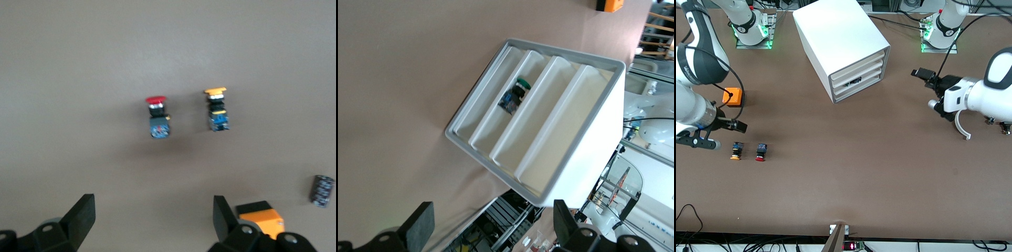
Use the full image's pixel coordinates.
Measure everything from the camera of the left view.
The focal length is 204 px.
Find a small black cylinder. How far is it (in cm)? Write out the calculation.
Pixel: (321, 190)
Opposite edges: (317, 205), (325, 176)
Apparent size = sqrt((325 - 317)^2 + (205 - 176)^2) = 30 px
Actual size: about 6.6 cm
Distance from the camera = focal length * actual size / apparent size = 204 * 6.6 / 30 = 44.9 cm
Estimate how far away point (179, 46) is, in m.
0.38
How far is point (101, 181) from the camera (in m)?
0.44
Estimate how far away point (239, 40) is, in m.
0.38
